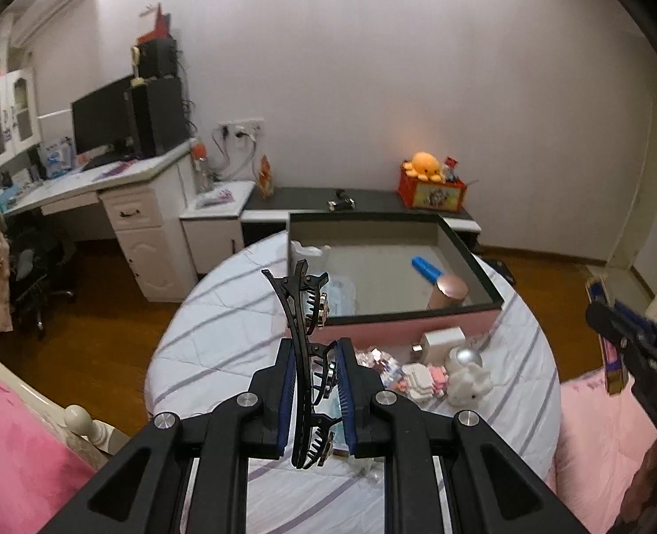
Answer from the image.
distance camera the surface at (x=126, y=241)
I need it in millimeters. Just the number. 1009
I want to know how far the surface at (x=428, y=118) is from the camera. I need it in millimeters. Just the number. 1243
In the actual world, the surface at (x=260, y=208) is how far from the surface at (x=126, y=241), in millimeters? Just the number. 676
